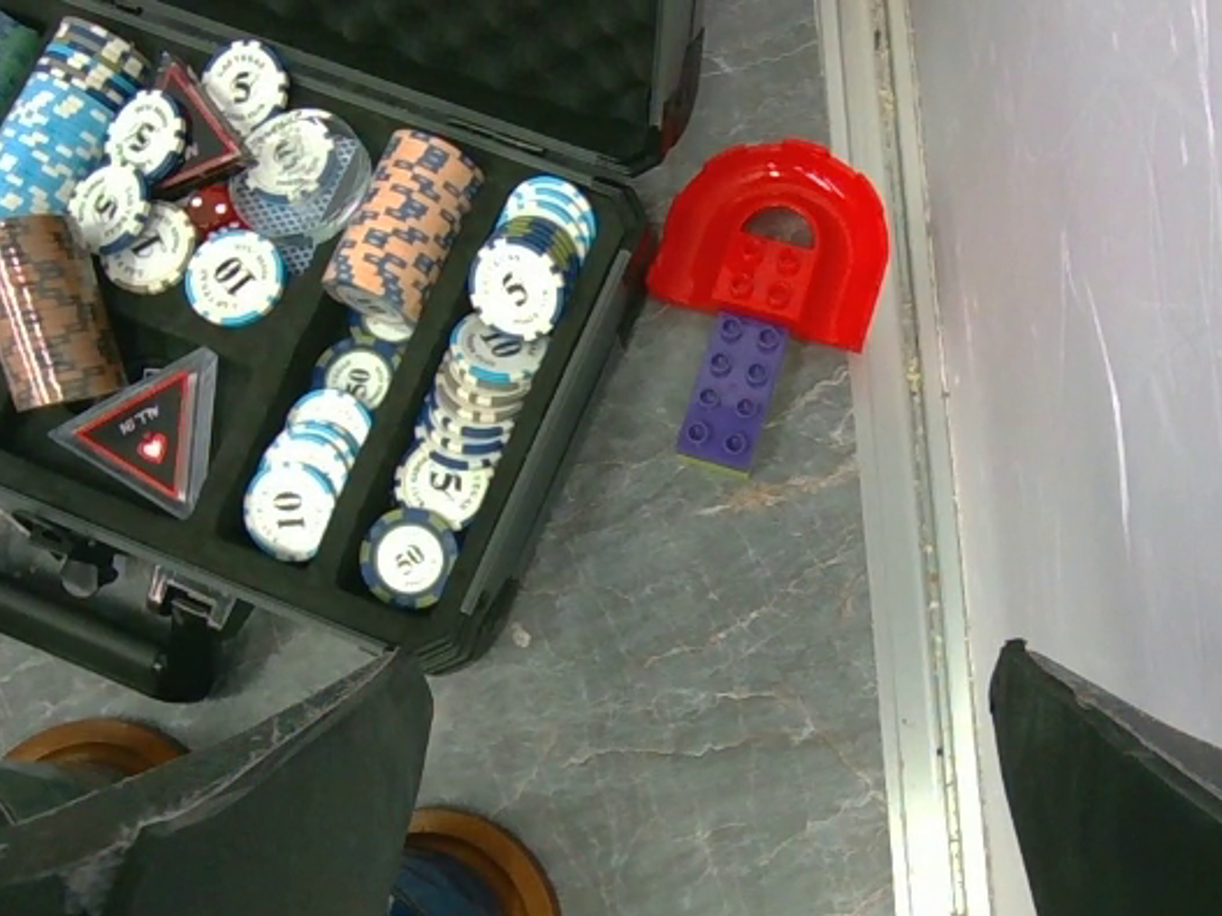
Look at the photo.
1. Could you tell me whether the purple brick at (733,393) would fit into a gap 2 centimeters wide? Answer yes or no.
no
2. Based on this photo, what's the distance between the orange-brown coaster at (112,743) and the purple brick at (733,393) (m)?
0.298 meters
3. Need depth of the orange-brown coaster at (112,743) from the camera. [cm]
41.6 centimeters
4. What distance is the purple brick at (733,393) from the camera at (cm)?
42.2 centimeters
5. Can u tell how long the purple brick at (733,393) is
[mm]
65 millimeters
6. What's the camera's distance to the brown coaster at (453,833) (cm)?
40.6 centimeters
